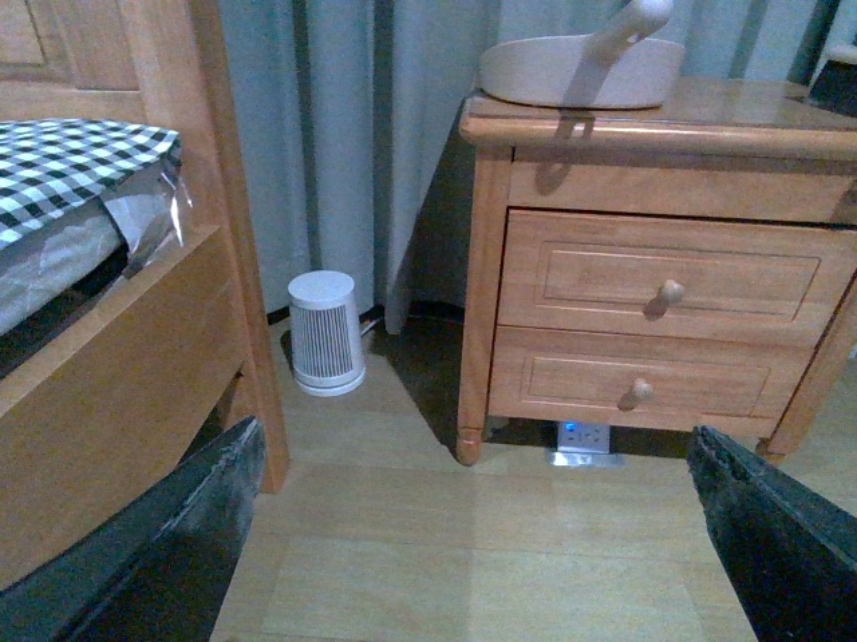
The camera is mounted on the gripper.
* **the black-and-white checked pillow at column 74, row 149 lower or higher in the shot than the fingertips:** higher
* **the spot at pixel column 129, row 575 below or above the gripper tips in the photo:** below
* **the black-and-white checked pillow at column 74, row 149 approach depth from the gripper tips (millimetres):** 331
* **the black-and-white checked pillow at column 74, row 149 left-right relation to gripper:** left
